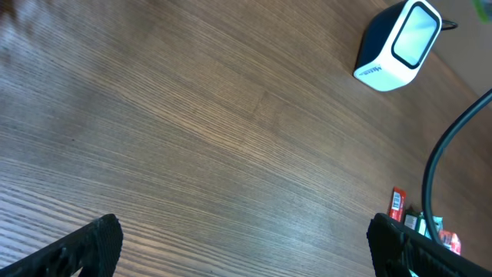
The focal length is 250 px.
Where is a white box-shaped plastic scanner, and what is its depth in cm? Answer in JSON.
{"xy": [403, 29], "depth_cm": 37.0}
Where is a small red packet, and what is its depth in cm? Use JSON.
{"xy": [397, 206], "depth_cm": 47.7}
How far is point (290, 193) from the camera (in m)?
0.374
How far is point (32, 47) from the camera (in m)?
0.245
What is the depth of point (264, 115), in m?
0.356
